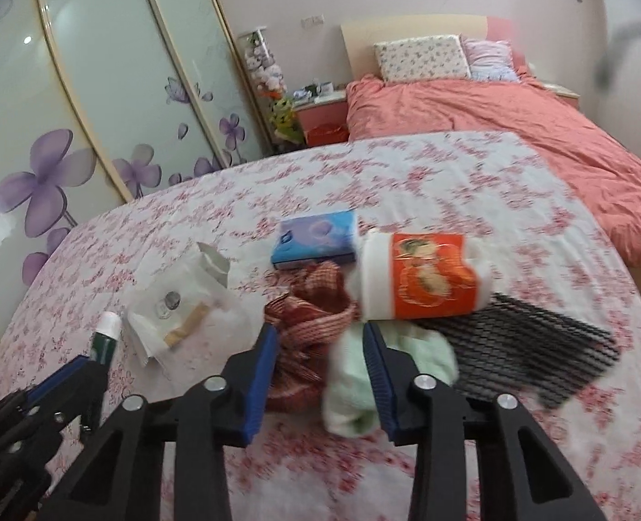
How much more remote from the camera is pixel [219, 64] than pixel [404, 371]? Answer in a sentence.
That's about 1.54 m.
Let me know whether pixel [517, 70] is farther from the camera than 0.6 m.
yes
is pixel [128, 285] closer than 0.5 m to the camera
yes
Let me know whether pixel [232, 65] is farther from the camera than 1.4 m.
yes
What is the depth value of pixel [183, 69]? Answer in a sentence.
It's about 1.24 m away.
What's the depth of pixel [336, 103] in this frame? Tell me briefly.
About 1.79 m from the camera.
